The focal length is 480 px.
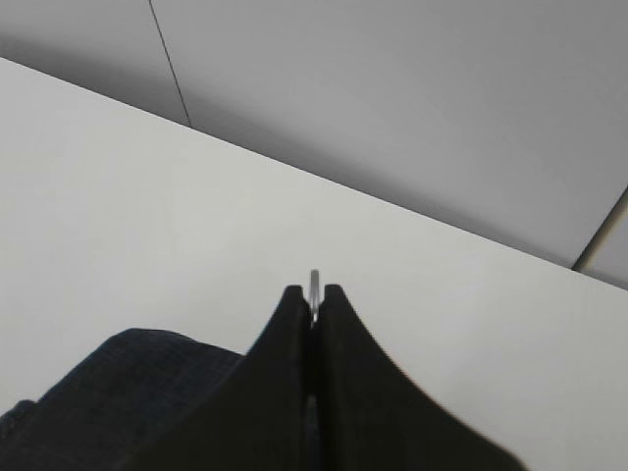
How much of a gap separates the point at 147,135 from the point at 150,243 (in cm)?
14.2

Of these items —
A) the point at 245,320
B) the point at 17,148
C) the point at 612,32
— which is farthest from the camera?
the point at 17,148

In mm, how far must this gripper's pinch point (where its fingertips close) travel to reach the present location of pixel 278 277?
269

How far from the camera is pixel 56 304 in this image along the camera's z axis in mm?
385

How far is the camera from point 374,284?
377 mm

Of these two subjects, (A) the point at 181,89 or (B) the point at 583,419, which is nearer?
(B) the point at 583,419

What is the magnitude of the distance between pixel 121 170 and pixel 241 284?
187 mm

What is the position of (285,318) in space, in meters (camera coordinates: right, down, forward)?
(-0.007, 0.021, 0.101)

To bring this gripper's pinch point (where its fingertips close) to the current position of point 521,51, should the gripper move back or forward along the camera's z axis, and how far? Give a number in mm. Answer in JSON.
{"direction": "forward", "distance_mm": 178}

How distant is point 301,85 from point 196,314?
0.213 meters

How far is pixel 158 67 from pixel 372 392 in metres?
0.521

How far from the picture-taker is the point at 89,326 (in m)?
0.372

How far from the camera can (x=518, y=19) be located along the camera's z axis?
0.285 m

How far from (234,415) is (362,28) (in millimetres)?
327

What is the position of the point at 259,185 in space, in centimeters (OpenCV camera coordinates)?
(-5.3, -3.0, 45.0)

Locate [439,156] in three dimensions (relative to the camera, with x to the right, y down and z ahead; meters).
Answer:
(0.102, -0.051, 0.401)

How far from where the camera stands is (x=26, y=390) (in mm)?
344

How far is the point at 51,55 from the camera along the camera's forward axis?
62.0 cm

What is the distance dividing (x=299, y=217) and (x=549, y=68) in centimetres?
22.2

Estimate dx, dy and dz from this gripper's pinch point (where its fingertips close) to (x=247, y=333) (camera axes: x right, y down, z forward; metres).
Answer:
(-0.050, 0.061, 0.238)

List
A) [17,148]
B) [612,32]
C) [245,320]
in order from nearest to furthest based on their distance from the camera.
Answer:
[612,32]
[245,320]
[17,148]

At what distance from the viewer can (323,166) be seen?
0.496 m

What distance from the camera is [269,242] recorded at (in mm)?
409

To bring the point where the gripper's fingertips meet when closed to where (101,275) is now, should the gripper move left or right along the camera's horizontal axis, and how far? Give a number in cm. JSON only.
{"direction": "left", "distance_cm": 17.6}

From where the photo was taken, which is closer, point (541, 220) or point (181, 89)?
point (541, 220)

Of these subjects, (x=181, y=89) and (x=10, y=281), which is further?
(x=181, y=89)

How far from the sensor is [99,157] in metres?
0.486
